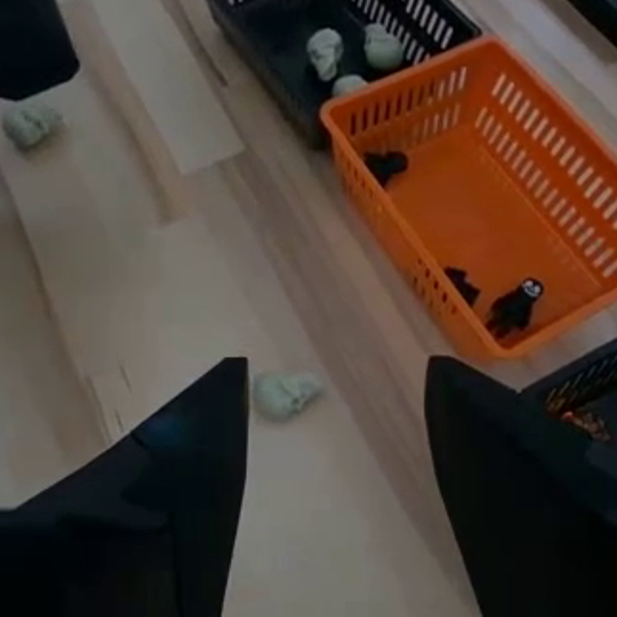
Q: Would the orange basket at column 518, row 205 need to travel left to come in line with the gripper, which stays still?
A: yep
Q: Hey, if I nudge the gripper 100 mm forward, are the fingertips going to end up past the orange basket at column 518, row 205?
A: nope
